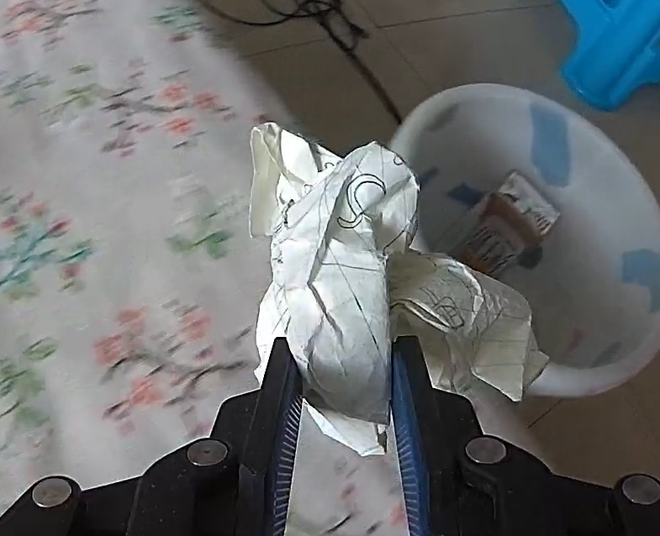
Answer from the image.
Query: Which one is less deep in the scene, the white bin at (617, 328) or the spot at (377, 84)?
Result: white bin at (617, 328)
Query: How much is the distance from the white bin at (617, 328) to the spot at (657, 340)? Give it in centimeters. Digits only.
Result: 4.5
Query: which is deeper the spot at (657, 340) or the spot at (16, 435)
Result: spot at (657, 340)
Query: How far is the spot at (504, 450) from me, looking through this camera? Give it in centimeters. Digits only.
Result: 7.9
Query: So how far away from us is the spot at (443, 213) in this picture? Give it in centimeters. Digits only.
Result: 37.0
